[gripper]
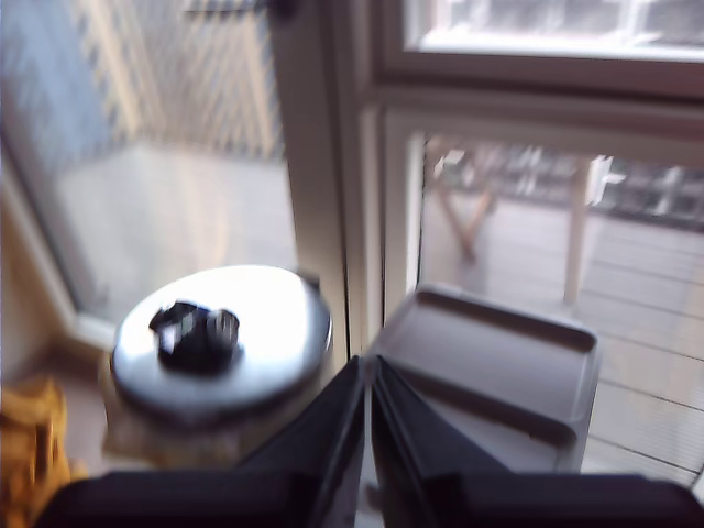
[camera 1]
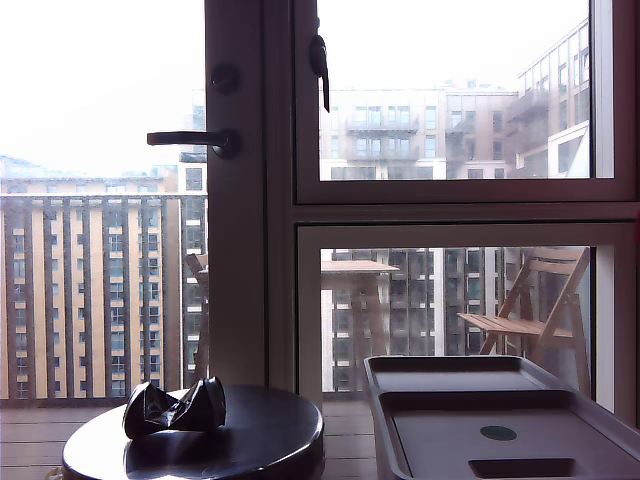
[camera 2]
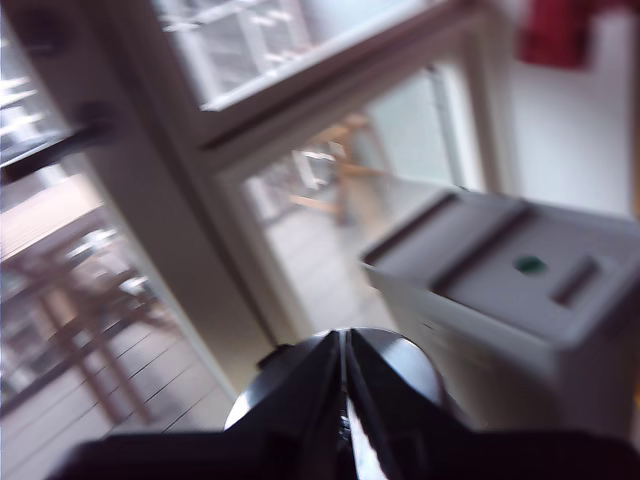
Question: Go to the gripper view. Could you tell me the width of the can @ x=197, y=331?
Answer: about 11.8 centimeters

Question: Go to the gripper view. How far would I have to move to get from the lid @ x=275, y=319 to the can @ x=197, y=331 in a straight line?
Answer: about 12.0 centimeters

